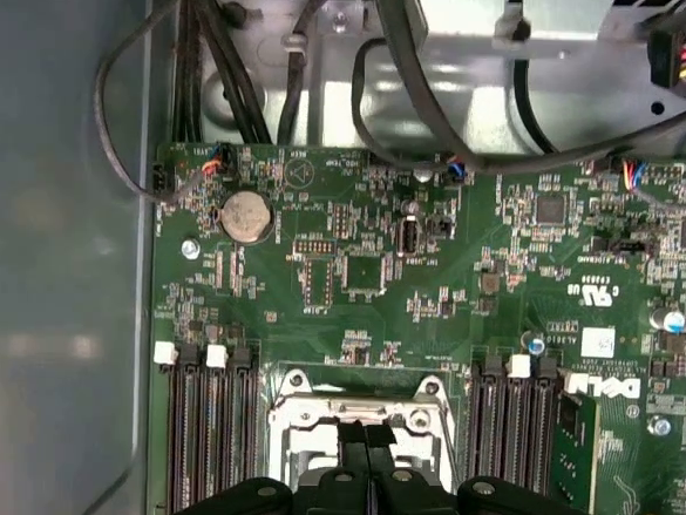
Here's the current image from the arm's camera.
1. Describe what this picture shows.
A dark gripper reaches over a green Dell circuit board with a metal processor socket, memory slots and black cables, inside a metal case.
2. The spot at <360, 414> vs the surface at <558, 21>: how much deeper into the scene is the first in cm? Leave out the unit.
7.7
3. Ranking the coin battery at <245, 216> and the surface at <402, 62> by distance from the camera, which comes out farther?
coin battery at <245, 216>
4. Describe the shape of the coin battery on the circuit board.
The coin battery is round, like a flat disc.
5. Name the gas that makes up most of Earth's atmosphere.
Nitrogen
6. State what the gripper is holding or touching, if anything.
The gripper's tips are over the metal processor socket, but it isn't clear whether they are holding or touching anything.
